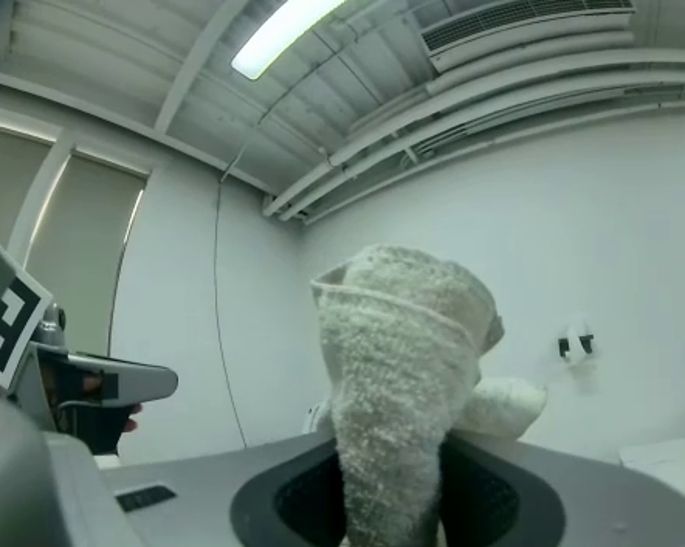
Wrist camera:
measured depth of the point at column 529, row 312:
41.9 inches
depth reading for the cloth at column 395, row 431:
2.5 inches
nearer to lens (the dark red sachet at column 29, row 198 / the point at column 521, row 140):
not visible
